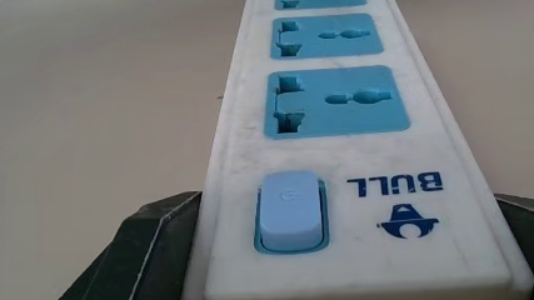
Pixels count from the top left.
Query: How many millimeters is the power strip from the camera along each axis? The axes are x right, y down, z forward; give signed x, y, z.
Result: (8, 14, 79)
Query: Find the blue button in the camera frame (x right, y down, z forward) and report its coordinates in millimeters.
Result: (-2, 10, 80)
